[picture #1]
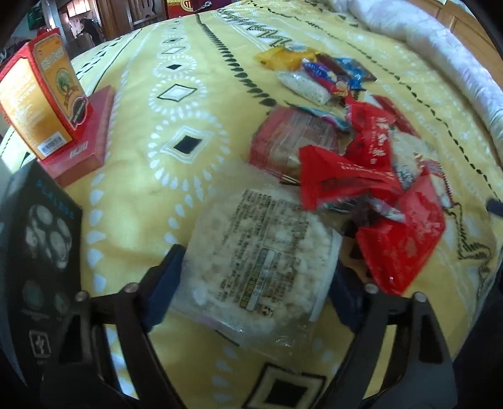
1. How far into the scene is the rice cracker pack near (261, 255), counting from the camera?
8.8 centimeters
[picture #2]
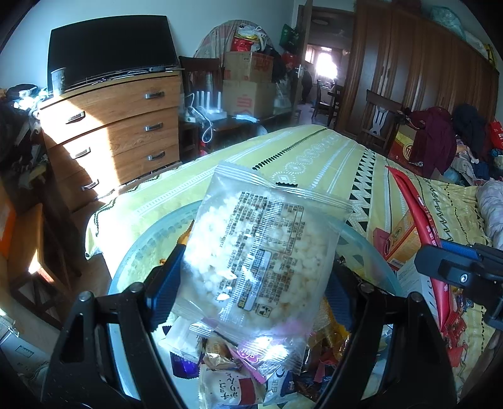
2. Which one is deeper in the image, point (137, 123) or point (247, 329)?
Point (137, 123)
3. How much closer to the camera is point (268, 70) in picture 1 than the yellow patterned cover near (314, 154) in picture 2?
54.7 centimeters
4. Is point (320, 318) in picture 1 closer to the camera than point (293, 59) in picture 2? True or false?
True
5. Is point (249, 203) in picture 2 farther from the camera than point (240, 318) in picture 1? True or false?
True
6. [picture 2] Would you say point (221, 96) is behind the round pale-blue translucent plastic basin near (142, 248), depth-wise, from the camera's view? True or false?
True
